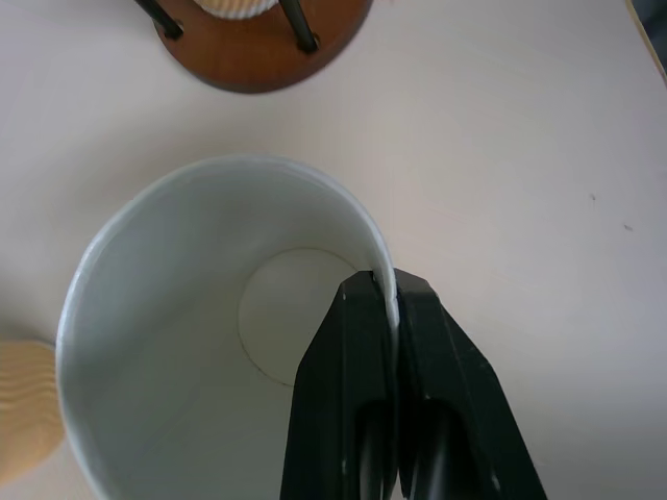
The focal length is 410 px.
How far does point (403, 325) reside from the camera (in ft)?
0.225

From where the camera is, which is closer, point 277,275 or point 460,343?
point 460,343

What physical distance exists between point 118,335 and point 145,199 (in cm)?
3.1

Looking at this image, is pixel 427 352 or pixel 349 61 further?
pixel 349 61

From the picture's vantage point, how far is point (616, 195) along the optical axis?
0.160 metres

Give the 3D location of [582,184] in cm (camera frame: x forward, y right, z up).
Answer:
(16.3, 9.9, 2.8)

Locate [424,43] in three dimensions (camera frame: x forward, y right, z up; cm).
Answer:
(17.7, 3.9, 9.2)

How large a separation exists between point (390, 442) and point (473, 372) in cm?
1.7

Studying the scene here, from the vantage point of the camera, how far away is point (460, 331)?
0.068 m

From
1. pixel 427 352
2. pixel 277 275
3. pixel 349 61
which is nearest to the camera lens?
pixel 427 352

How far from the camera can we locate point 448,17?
6.89 inches

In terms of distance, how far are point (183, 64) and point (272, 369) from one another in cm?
15.2

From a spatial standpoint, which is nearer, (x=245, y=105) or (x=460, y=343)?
(x=460, y=343)

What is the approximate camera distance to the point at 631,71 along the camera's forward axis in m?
0.161

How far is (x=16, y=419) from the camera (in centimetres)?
14.7

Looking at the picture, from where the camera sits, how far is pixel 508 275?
168 millimetres

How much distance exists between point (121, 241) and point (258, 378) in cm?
7.2

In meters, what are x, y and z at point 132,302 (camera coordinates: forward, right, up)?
(0.089, -0.044, -0.011)

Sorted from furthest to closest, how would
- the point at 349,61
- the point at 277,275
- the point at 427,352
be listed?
the point at 349,61 > the point at 277,275 > the point at 427,352

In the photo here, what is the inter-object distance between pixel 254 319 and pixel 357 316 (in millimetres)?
79

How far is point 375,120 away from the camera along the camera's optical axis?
0.180 m

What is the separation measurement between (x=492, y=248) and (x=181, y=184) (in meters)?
0.131

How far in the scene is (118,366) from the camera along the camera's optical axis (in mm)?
86
